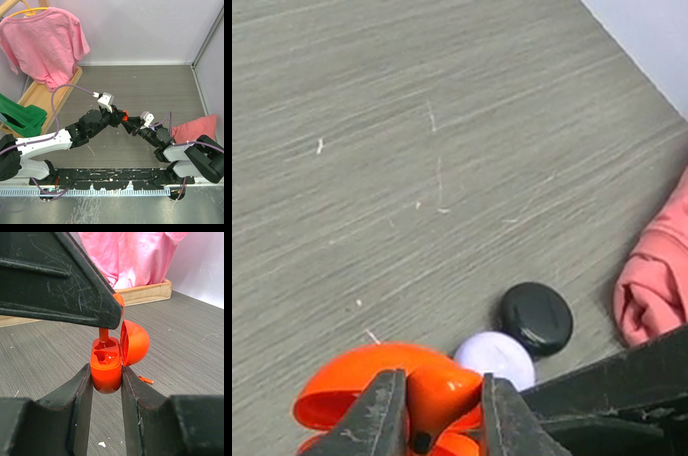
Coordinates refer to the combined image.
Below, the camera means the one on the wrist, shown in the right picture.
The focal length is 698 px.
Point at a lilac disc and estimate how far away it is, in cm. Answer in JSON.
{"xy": [495, 357], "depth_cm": 39.4}
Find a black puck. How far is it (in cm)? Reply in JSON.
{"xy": [536, 311], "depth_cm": 42.3}
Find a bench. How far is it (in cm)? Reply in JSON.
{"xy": [234, 96], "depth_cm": 43.5}
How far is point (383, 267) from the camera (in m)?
0.419
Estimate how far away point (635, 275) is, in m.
0.458
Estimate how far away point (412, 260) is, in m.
0.429
